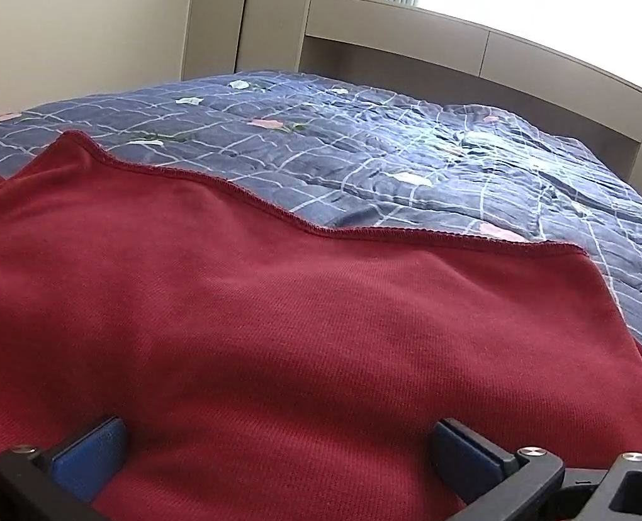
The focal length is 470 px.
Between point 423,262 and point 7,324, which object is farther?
point 423,262

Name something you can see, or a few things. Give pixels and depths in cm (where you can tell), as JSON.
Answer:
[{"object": "dark red garment", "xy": [248, 319], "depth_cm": 17.8}, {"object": "blue checked bedspread", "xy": [462, 175]}, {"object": "beige headboard shelf", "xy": [494, 61], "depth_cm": 157.3}]

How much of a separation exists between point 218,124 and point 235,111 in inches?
4.41

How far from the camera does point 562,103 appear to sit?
1.533 meters

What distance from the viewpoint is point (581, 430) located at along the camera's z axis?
0.500 feet

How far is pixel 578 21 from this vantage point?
5.918 feet

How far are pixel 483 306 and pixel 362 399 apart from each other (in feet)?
0.342

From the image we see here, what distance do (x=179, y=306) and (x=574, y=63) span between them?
70.48 inches

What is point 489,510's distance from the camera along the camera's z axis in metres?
0.068

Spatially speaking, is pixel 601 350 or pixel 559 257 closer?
pixel 601 350

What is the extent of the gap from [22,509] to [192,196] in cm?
23.8

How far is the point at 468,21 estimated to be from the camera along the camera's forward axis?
5.064 ft

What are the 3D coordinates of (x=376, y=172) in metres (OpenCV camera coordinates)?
(0.061, -0.097, 0.509)

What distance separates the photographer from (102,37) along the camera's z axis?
4.746 ft

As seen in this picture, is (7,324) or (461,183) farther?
(461,183)

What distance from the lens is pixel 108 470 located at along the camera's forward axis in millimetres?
111

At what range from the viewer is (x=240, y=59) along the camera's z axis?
187.4 cm

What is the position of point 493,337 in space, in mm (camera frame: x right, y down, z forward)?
(77, 33, 198)
